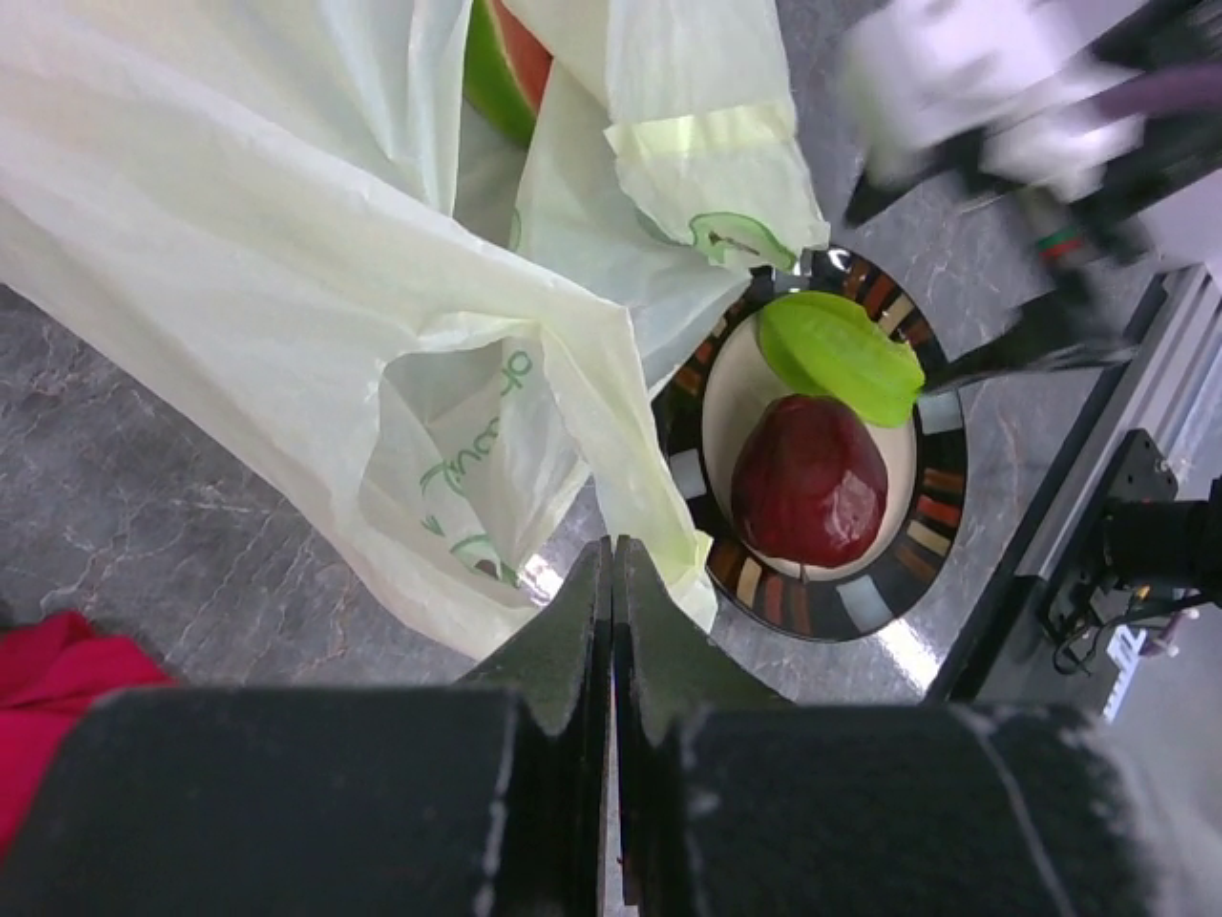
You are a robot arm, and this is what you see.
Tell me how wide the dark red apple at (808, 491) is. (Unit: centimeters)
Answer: 7.2
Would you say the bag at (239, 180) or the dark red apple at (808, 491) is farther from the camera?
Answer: dark red apple
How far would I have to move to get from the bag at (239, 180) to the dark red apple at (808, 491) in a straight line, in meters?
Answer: 0.258
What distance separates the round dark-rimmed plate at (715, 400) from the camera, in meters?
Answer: 0.395
